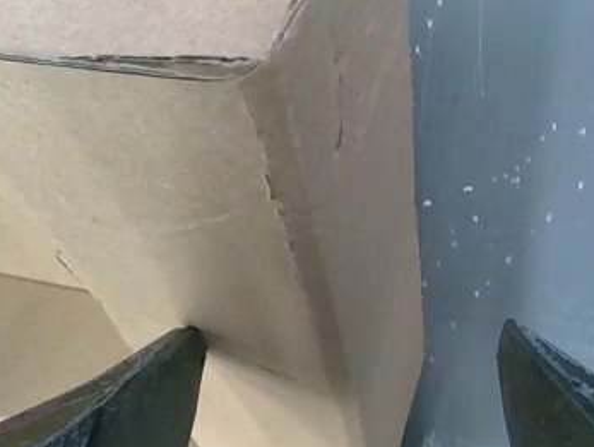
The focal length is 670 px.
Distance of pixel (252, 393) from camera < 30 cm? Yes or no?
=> yes
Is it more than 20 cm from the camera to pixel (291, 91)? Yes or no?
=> no
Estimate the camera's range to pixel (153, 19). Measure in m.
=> roughly 0.093 m
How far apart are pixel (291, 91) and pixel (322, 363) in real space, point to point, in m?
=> roughly 0.071 m
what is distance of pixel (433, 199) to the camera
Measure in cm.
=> roughly 24.8 cm
